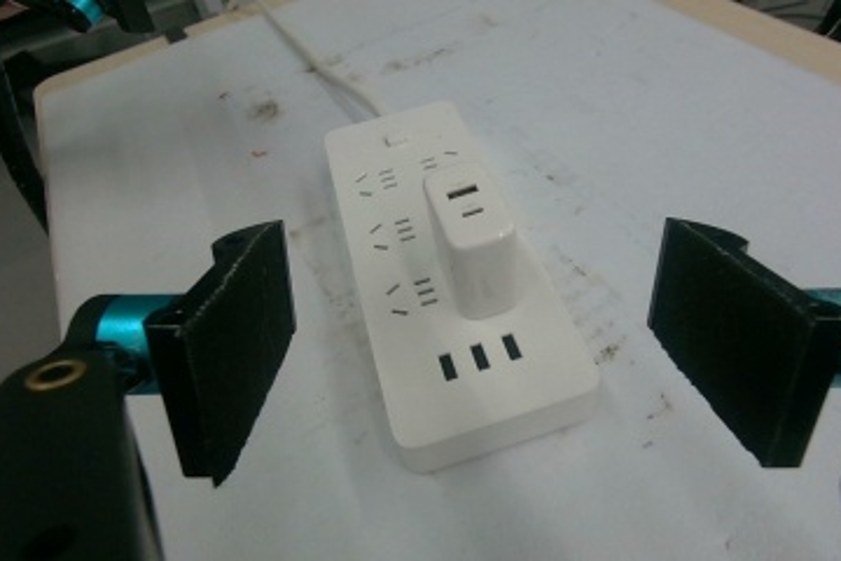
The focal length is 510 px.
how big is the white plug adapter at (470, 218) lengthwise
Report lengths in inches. 2.6
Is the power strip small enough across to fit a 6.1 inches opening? Yes
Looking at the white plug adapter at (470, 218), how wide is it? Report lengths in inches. 1.2
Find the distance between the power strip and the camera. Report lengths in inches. 8.1
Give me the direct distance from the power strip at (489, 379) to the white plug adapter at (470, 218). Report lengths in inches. 2.6
